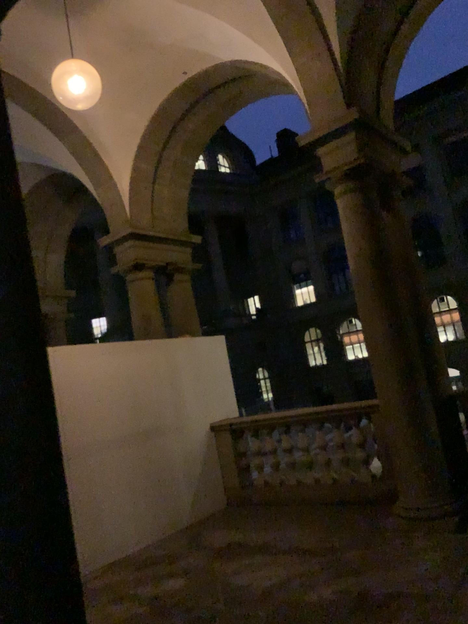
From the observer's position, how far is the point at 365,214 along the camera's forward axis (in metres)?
4.61

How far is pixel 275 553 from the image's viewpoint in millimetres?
4195

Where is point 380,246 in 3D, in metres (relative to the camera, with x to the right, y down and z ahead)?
(1.30, -0.52, 4.59)

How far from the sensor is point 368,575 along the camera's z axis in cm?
346

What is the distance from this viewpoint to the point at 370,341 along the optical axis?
14.8ft

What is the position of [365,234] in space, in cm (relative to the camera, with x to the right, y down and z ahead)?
(117, -63, 459)

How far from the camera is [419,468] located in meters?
4.26

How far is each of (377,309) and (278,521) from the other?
2.25m

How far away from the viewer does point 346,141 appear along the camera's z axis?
15.2 feet

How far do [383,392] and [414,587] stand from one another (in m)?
1.58

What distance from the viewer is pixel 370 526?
4328 millimetres

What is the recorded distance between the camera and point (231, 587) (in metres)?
3.70

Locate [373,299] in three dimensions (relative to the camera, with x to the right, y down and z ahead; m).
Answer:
(1.21, -0.05, 4.49)

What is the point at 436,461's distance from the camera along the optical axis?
423 centimetres
